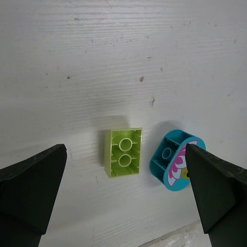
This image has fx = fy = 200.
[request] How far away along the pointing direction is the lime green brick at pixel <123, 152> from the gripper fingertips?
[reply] 2.0 cm.
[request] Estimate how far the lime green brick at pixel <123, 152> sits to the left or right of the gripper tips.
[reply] Left 0.2 cm.
